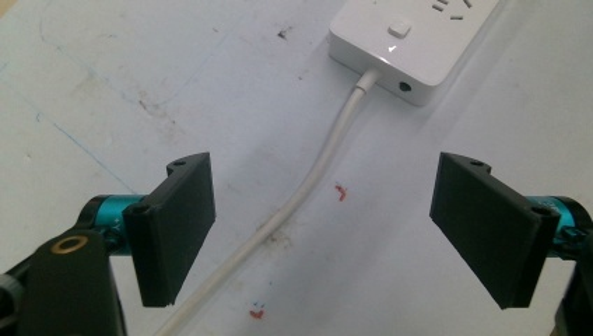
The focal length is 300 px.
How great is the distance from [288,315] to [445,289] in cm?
10.0

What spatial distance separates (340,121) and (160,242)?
0.168 metres

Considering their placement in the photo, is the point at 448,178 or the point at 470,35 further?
the point at 470,35

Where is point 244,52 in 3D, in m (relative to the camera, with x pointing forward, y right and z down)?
(0.246, -0.043, -0.094)

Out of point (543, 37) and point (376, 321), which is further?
point (543, 37)

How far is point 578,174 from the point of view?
19.5 centimetres

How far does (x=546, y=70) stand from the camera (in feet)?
0.704

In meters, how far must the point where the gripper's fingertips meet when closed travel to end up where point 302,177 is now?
0.102

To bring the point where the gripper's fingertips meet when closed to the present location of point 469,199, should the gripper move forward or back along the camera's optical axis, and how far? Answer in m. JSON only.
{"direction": "back", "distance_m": 0.023}

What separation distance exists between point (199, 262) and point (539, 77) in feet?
0.893

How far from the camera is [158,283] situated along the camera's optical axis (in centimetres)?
7.4

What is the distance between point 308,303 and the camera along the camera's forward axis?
0.638 ft

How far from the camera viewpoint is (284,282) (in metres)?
0.199

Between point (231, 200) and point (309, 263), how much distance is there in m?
0.070

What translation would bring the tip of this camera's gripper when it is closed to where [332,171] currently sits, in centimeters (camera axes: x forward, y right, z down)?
(10.0, 1.5, -0.5)

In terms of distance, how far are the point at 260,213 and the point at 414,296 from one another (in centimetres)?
11.2

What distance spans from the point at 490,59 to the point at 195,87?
22.5 centimetres

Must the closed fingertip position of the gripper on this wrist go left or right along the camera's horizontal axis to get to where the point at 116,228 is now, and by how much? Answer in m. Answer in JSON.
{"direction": "left", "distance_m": 0.056}

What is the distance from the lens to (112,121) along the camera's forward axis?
245 mm

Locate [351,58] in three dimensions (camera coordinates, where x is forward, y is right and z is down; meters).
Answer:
(0.217, 0.039, -0.079)

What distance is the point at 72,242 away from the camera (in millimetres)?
66

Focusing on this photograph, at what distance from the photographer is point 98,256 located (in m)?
0.061

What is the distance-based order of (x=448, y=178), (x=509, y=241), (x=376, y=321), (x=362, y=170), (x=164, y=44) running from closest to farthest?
(x=509, y=241) < (x=448, y=178) < (x=376, y=321) < (x=362, y=170) < (x=164, y=44)

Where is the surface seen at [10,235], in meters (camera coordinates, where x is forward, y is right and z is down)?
(0.231, -0.219, 0.052)

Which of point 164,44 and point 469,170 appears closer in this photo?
point 469,170

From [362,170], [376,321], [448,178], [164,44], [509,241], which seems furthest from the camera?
[164,44]

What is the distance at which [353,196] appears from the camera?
0.208 metres
